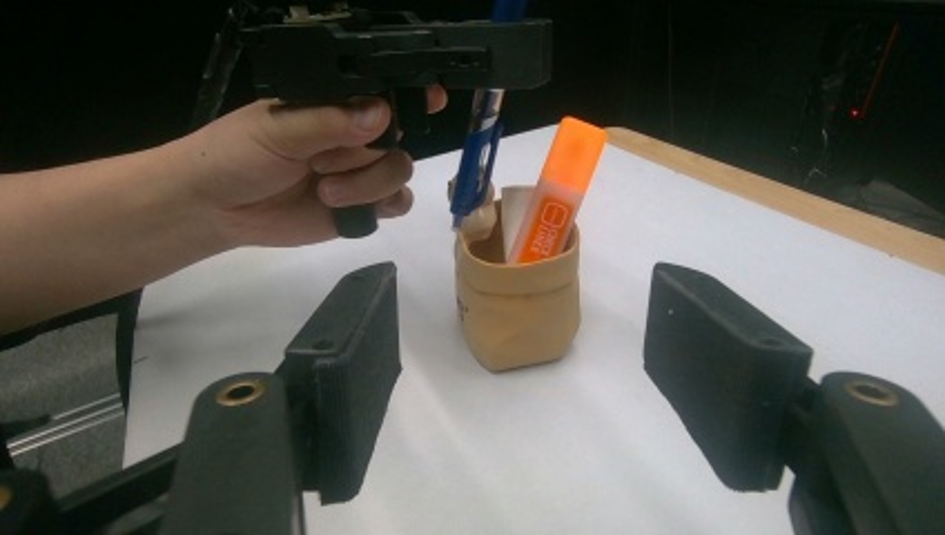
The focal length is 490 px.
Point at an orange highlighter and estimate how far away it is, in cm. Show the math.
Location: (556, 195)
Edges: (535, 187), (581, 204)
Size in the image = √((581 − 535)² + (204 − 187)²) = 49 px
True size ≈ 2.6 cm
Distance from the camera = focal length × true size ÷ size in the image = 490 × 2.6 ÷ 49 = 26.0 cm
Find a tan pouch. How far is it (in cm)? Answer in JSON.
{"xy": [518, 302], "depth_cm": 25.1}
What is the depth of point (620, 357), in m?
0.29
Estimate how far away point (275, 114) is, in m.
0.22
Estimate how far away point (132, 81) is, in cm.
73.1
